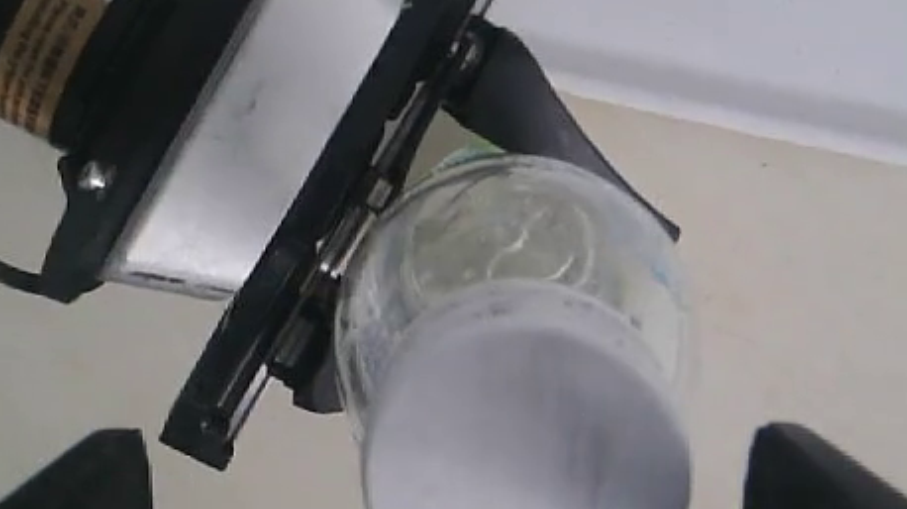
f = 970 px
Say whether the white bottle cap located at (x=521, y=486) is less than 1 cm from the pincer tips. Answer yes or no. no
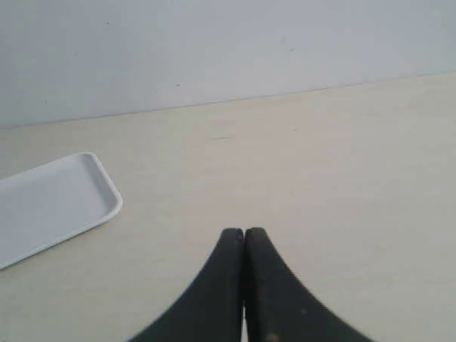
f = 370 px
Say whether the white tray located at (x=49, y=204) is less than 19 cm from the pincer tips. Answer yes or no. no
